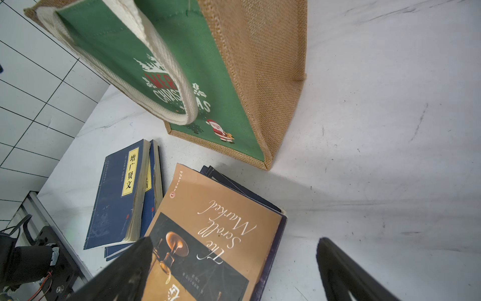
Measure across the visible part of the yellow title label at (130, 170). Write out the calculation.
Real size: about 9.0 cm
Endpoints: (127, 194), (134, 149)
Size in pixels = sqrt((134 - 127)^2 + (194 - 149)^2) = 46 px
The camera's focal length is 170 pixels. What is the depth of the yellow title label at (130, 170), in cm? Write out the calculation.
Distance from the camera = focal length * real size / size in pixels = 170 * 9.0 / 46 = 33.3 cm
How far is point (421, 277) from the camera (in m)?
0.171
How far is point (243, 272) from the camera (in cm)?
16.3
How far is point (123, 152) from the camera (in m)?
0.376
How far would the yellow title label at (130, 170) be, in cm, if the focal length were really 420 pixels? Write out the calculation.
Distance from the camera = focal length * real size / size in pixels = 420 * 9.0 / 46 = 82.2 cm
